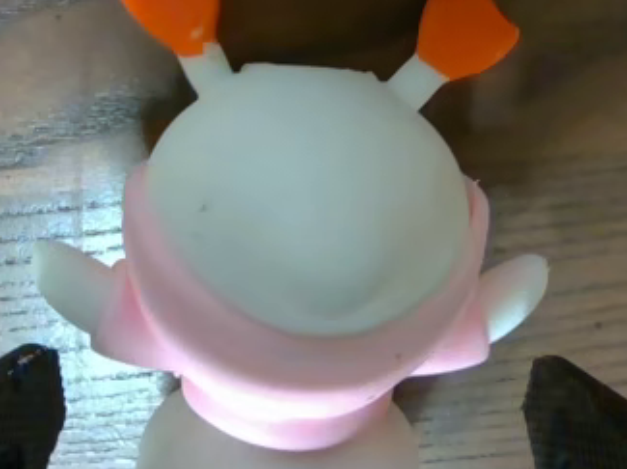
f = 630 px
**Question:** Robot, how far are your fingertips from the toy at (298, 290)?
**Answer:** 0.03m

